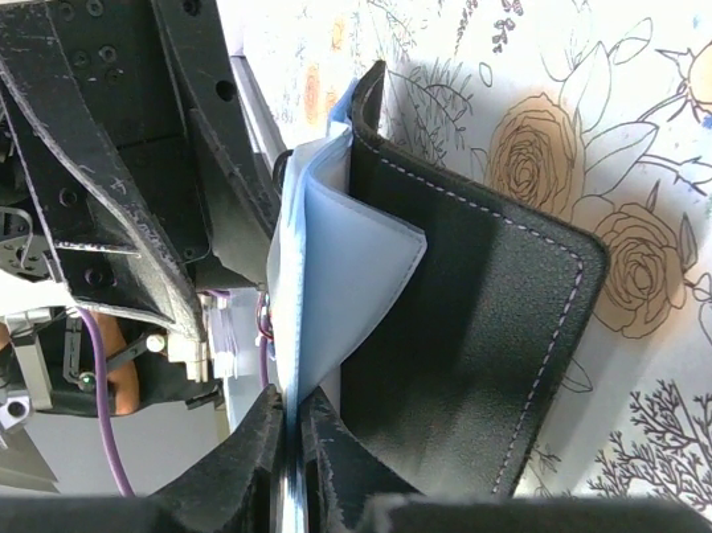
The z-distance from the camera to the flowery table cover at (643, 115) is 4 in.
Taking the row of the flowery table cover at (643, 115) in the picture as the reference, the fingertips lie below it.
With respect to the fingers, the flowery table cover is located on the right.
